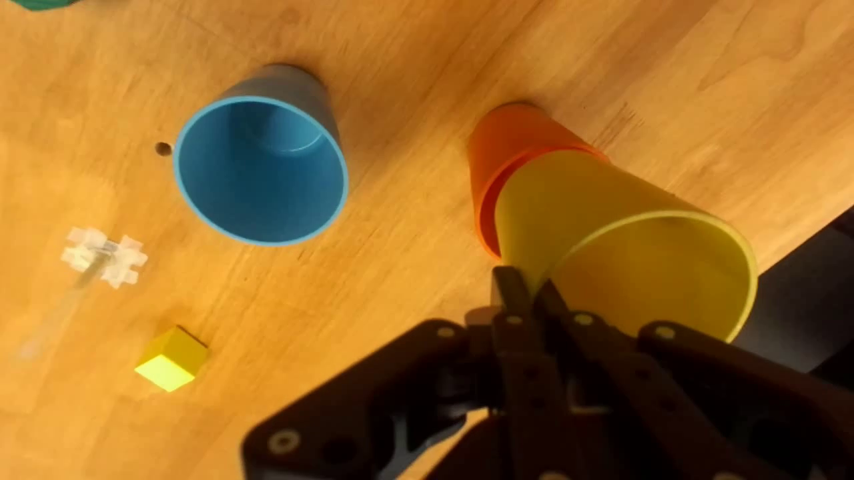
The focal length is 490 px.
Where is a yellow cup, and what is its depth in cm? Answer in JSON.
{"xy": [644, 261], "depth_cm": 20.3}
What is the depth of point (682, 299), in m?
0.183
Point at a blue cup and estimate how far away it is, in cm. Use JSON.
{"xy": [259, 157], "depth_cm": 29.4}
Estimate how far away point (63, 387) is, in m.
0.412
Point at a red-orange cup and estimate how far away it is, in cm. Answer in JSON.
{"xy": [517, 134], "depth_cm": 25.1}
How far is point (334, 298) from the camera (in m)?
0.387
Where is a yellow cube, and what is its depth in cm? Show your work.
Location: (176, 352)
Edge pixels: (149, 343), (196, 374)
Apparent size = √((196 - 149)² + (374 - 343)²) = 56 px
Actual size ≈ 4.3 cm
Depth = focal length · actual size / apparent size = 490 · 4.3 / 56 = 37.6 cm
